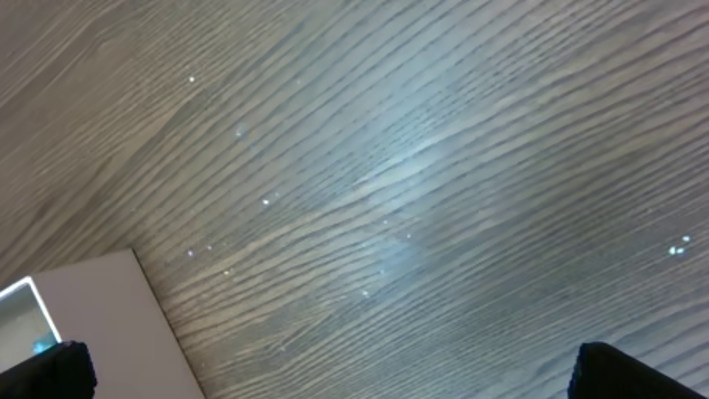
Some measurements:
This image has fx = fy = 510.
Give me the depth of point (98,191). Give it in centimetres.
About 40.4 centimetres.
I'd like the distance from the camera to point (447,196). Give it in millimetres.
It's about 346 millimetres away.
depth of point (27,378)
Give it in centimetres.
Close to 7.6 centimetres.
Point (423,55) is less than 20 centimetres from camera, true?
No.
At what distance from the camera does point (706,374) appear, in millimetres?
Looks like 322 millimetres.
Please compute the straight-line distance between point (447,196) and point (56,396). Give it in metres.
Close to 0.288 metres.
